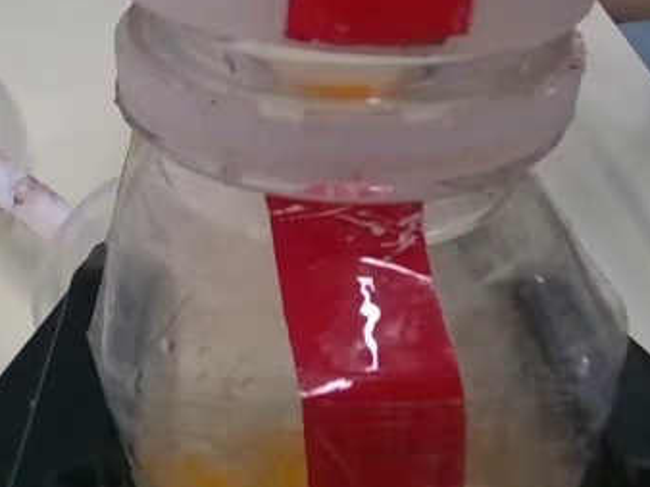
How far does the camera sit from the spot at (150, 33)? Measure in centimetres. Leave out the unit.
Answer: 5.9
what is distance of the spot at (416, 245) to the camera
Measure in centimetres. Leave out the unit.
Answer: 6.2
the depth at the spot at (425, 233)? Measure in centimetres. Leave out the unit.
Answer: 6.2
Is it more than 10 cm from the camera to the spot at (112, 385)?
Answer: no
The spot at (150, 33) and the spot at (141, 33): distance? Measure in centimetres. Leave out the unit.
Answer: 0.1
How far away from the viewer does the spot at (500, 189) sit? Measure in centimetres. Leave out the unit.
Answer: 6.5
